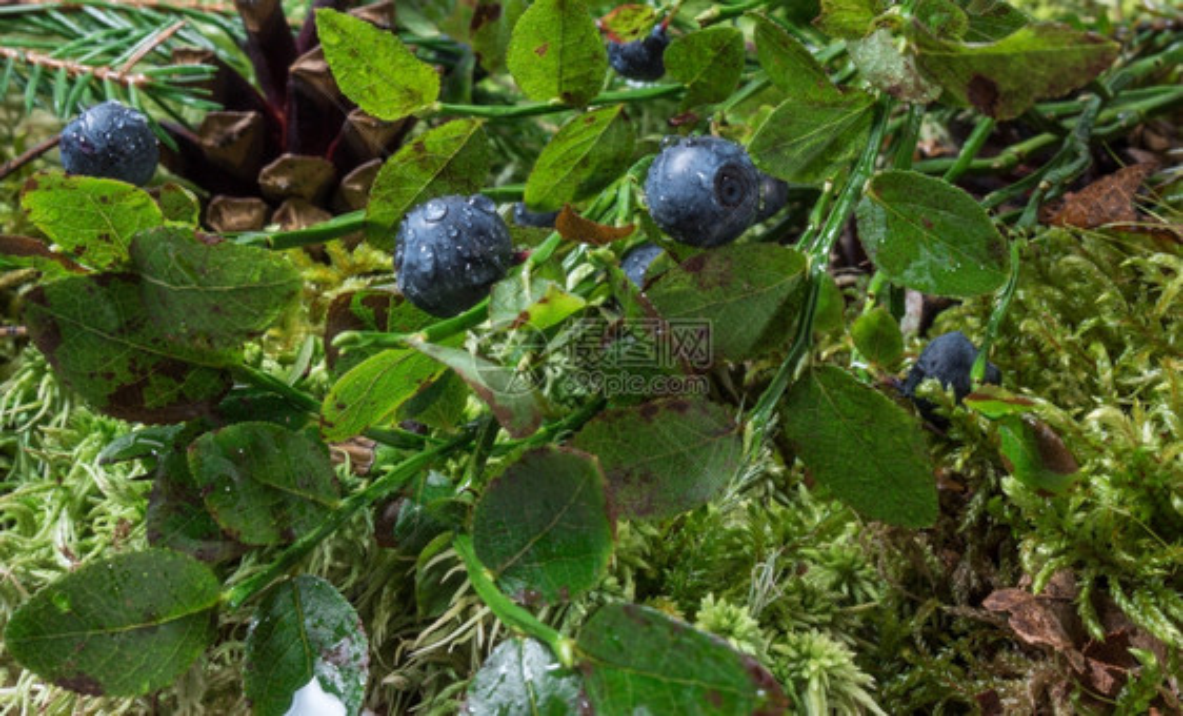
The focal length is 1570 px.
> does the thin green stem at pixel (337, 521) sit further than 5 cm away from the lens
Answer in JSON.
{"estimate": true}
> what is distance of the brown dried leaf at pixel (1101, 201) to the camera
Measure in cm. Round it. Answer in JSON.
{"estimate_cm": 15}
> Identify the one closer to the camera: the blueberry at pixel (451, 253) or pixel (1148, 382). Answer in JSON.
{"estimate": "blueberry at pixel (451, 253)"}
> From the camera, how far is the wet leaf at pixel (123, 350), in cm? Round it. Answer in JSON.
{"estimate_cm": 11}
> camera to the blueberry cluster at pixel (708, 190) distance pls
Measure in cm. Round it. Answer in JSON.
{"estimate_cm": 11}
